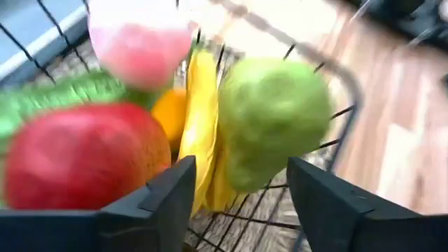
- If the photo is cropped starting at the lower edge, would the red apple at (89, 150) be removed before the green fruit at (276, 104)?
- Yes.
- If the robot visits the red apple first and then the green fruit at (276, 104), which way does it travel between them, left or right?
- Right.
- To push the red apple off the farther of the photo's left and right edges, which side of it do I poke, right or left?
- Left.
